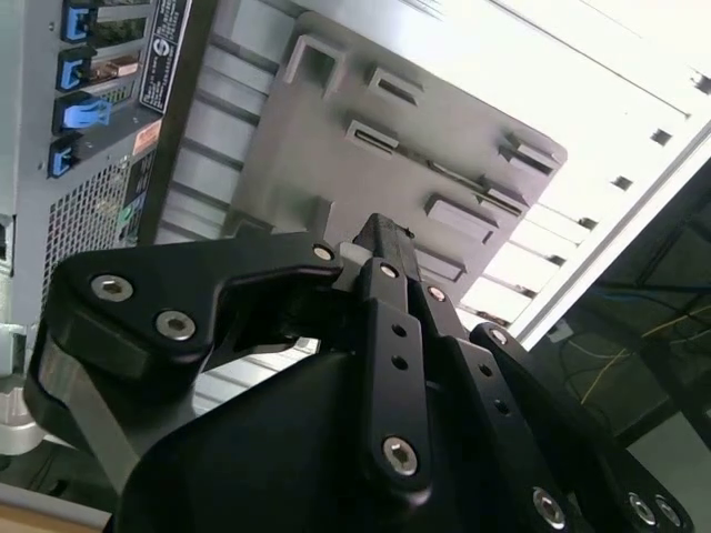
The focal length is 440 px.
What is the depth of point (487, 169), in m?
0.331
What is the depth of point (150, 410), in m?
0.071
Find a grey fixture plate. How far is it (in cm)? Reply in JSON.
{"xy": [436, 143], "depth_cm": 32.3}
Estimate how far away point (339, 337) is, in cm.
11.1
